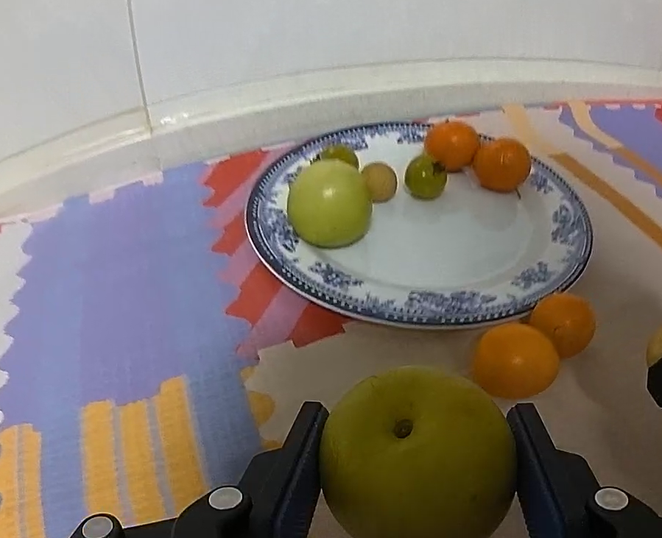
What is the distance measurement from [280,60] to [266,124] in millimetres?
52

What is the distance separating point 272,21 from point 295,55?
3.5cm

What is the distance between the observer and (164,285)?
0.25 meters

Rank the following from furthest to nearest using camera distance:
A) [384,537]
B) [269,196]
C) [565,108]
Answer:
[565,108], [269,196], [384,537]

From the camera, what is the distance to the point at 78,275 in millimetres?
265

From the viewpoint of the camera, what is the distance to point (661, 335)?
0.12 metres

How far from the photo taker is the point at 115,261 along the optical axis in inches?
10.65

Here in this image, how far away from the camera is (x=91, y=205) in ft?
1.02

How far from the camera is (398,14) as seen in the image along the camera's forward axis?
32.5 cm

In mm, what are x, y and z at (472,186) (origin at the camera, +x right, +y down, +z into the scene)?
(98, -60, 306)

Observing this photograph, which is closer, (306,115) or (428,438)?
(428,438)

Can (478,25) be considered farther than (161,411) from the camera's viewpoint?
Yes

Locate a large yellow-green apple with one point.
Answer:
[417, 465]

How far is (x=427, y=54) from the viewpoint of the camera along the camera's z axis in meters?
0.36

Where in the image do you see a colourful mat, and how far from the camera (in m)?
(114, 299), 0.246 m

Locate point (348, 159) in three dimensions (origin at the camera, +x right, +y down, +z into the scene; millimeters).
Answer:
(11, -75, 305)

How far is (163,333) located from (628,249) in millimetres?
290

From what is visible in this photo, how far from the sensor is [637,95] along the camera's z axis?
43.2 centimetres

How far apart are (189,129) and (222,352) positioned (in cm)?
18.9
